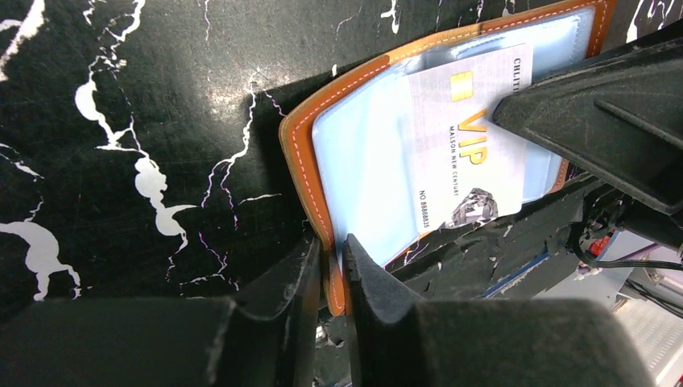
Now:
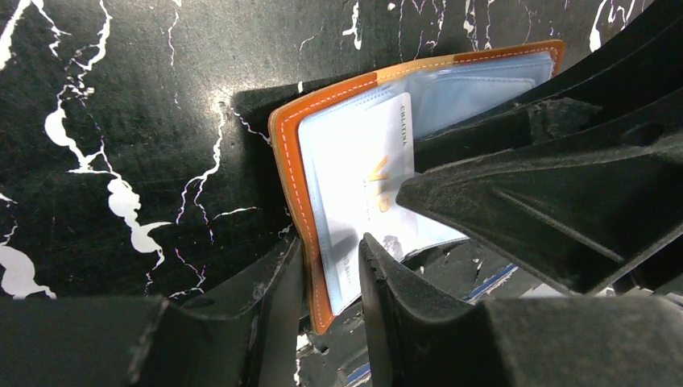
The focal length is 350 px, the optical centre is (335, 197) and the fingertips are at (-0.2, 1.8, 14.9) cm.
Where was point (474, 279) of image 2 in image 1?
[490, 278]
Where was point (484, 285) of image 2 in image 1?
[498, 285]
